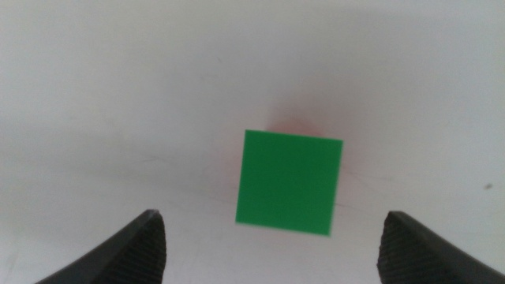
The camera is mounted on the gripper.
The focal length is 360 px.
**Suppose you drive the end effector forward by 4.6 centimeters. Would you still come up short of the green cube?**
Yes.

**Align with the green cube: left or right?**
Right.

